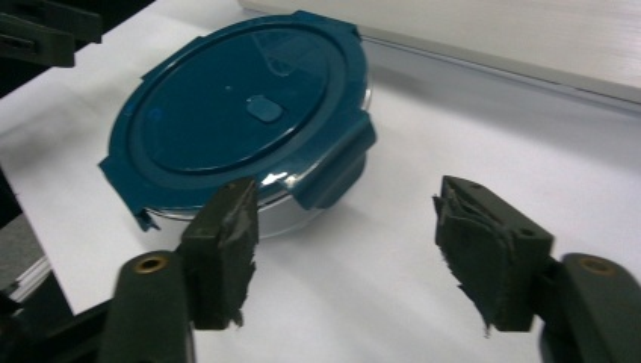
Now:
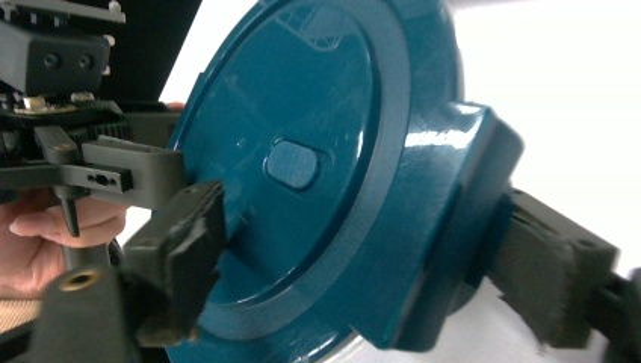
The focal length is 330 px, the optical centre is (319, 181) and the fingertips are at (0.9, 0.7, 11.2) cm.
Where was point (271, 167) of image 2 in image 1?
[250, 106]
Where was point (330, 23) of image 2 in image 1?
[295, 53]
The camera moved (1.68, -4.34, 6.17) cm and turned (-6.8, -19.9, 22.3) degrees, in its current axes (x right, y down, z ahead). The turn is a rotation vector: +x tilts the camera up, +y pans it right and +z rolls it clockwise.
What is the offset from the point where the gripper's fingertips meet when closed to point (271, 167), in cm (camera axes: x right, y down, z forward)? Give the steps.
In image 1: (250, 106)
Lens distortion: small
Corrected for the turn = (250, 106) rotated by (6.8, 19.9, -22.3) degrees = (332, 77)
Parallax in y = 77 − 167 = -90 px
Pixels from centre = 77 − 181 = -104 px
Depth = (focal length × move down − pixels from centre × move ahead) / parallax = (330 × (-4.34) − (-104) × 6.17) / (-90) = (-1432.2 − (-641.68)) / (-90) = -790.52 / (-90) = 8.8 cm
Right of the camera = (x − centre x) × depth / focal length = (271 − 319) × 8.8 / 330 = -1.3 cm
Down from the camera = (y − centre y) × depth / focal length = (167 − 181) × 8.8 / 330 = -0.4 cm
Offset = (right, down, depth) − fingertips = (-1.3, -0.4, 8.8) − (0.9, 0.7, 11.2) = (-2.2, -1.1, -2.4) cm
If I closed now, would that point be between the fingertips? maybe
